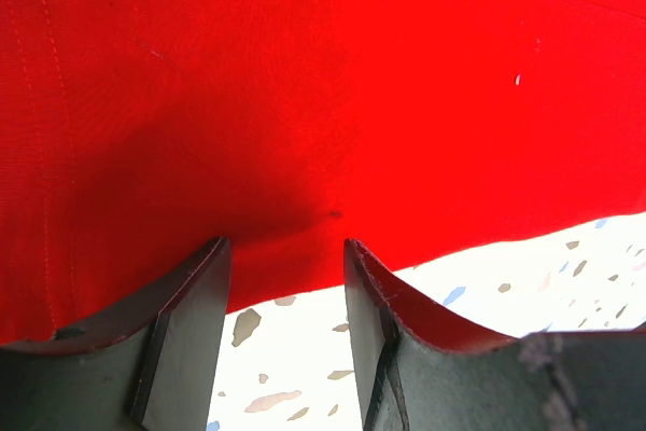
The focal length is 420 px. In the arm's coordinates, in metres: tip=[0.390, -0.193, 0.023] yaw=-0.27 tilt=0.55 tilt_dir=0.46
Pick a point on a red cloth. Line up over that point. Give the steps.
Red cloth: at (291, 85)
Going straight down, the gripper lands at: (277, 233)
Gap right in the image ~ 0.006 m
Gap up in the image ~ 0.054 m
Image right, in the arm's axes = (cos(yaw), sin(yaw)) = (cos(-0.27), sin(-0.27)) = (0.964, -0.267)
Image up, in the arm's axes = (-sin(yaw), cos(yaw)) = (0.267, 0.964)
Move = gap right * image right + gap up * image up = 0.006 * (0.964, -0.267) + 0.054 * (0.267, 0.964) = (0.020, 0.050) m
New position = tip + move = (0.390, -0.193) + (0.020, 0.050) = (0.410, -0.143) m
Distance to move = sqrt(0.020**2 + 0.050**2) = 0.054 m
Lined up to begin with (within 0.02 m)? 0.054 >= 0.02, so no
